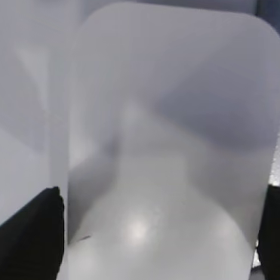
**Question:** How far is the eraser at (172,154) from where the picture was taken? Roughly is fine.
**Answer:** 10 cm

